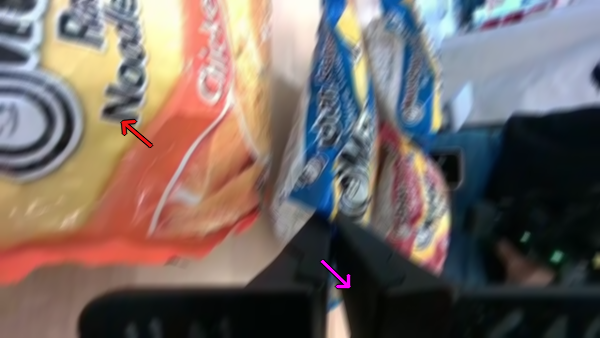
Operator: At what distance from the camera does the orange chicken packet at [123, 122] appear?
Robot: Approx. 7.4 centimetres
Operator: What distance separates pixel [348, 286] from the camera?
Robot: Approx. 8.3 centimetres
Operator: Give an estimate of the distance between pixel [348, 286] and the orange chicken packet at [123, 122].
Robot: Approx. 7.2 centimetres
